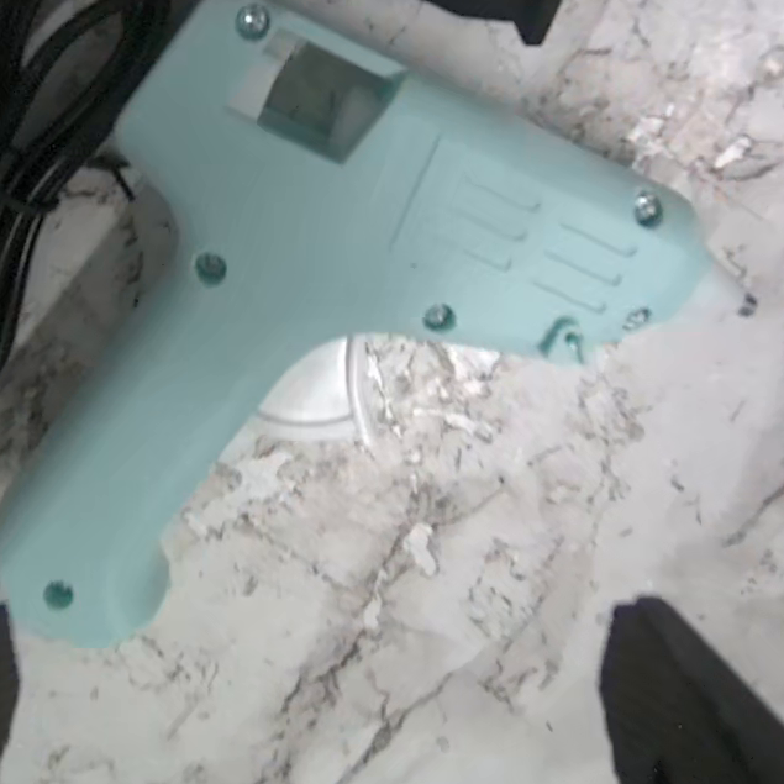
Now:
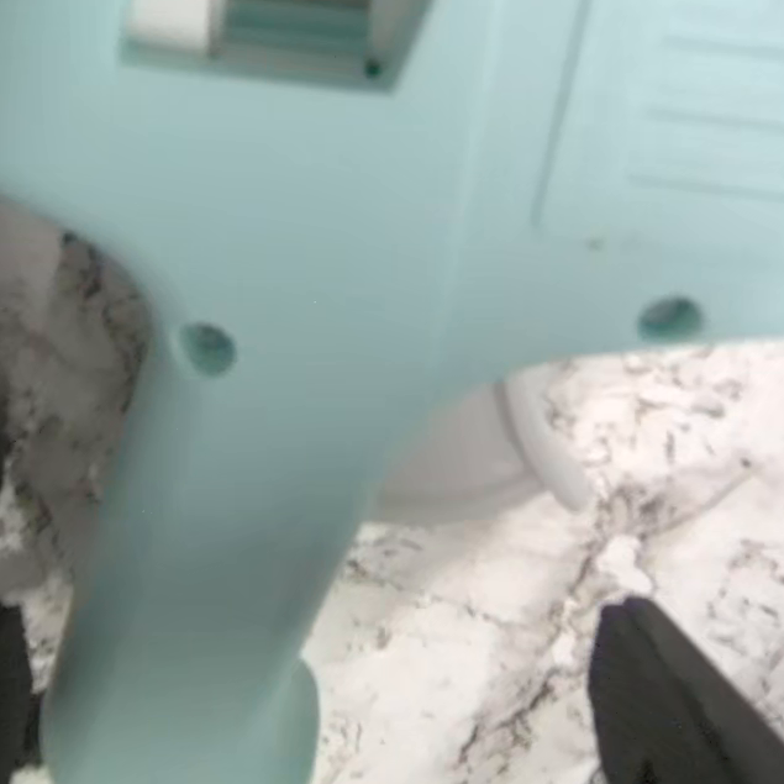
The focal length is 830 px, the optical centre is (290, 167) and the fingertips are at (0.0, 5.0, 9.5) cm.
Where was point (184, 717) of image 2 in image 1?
[99, 522]
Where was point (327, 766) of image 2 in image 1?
[183, 700]
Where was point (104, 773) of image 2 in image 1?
[32, 560]
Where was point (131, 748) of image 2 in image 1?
[57, 542]
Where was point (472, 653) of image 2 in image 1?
[309, 608]
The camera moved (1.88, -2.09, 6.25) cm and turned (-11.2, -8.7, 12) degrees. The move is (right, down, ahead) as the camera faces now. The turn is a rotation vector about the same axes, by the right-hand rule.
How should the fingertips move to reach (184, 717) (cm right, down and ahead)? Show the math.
Same point in image 1: (99, 522)
Lens distortion: small
Corrected for the turn = (99, 522) rotated by (11.2, 8.7, -12) degrees = (291, 356)
Shift in y = 356 − 717 = -361 px
Pixels from centre = 356 − 167 = 189 px
Depth = (focal length × move down − pixels from centre × move ahead) / shift = (830 × (-2.09) − 189 × 6.25) / (-361) = (-1734.7 − 1181.25) / (-361) = -2915.95 / (-361) = 8.1 cm
Right of the camera ≈ -1.0 cm
Down from the camera ≈ 5.0 cm
From the fingertips = (right, down, depth) − fingertips = (-1.0, 5.0, 8.1) − (0.0, 5.0, 9.5) = (-1.0, 0.0, -1.4) cm
If I closed now, would that point be between the fingertips? yes
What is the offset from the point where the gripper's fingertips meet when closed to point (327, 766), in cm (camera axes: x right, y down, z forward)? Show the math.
Same point in image 1: (183, 700)
Lens distortion: small
Corrected for the turn = (183, 700) rotated by (11.2, 8.7, -12) degrees = (400, 492)
Shift in y = 492 − 766 = -274 px
Pixels from centre = 492 − 167 = 325 px
Depth = (focal length × move down − pixels from centre × move ahead) / shift = (830 × (-2.09) − 325 × 6.25) / (-274) = (-1734.7 − 2031.25) / (-274) = -3765.95 / (-274) = 13.7 cm
Right of the camera ≈ 0.6 cm
Down from the camera ≈ 9.3 cm
From the fingertips = (right, down, depth) − fingertips = (0.6, 9.3, 13.7) − (0.0, 5.0, 9.5) = (0.6, 4.3, 4.2) cm
If I closed now, would that point be between the fingertips? no
